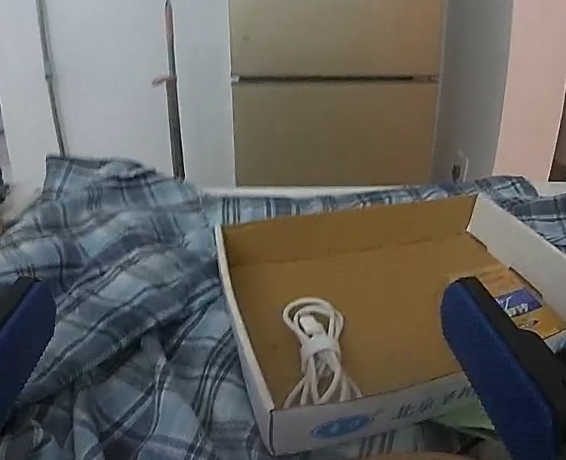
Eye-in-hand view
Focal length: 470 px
> what is distance of the spot at pixel (x=29, y=206) to the camera
[mm]
438
> How far would I have to move to get from the spot at pixel (x=370, y=32) to the spot at pixel (x=22, y=50) in a straight line? [mm]
1251
> Checking: how far is the spot at pixel (x=269, y=87) from my camera right now? [mm]
1056
> Can you measure the spot at pixel (x=43, y=12) to the spot at pixel (x=528, y=200)? [mm]
1601
> Estimate the camera's range to the spot at pixel (x=159, y=197). [mm]
445
> Estimate depth: the spot at pixel (x=22, y=50). [mm]
1412
